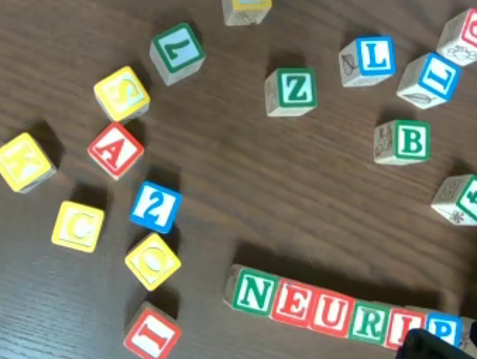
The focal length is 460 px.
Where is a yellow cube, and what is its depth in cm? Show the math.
Location: (153, 263)
Opposite edges: (135, 276), (169, 247)
Size in the image = sqrt((169 - 135)**2 + (276 - 247)**2) = 45 px
Actual size ~ 3.0 cm
Distance = focal length * actual size / size in the image = 460 * 3.0 / 45 = 30.7 cm
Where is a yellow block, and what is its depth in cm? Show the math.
Location: (78, 226)
Opposite edges: (57, 221), (99, 233)
Size in the image = sqrt((99 - 57)**2 + (233 - 221)**2) = 44 px
Actual size ~ 3.0 cm
Distance = focal length * actual size / size in the image = 460 * 3.0 / 44 = 31.4 cm
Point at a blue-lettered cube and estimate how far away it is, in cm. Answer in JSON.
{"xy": [366, 57], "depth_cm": 35.0}
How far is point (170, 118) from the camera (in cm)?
35.7
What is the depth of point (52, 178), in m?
0.34
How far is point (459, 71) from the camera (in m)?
0.36
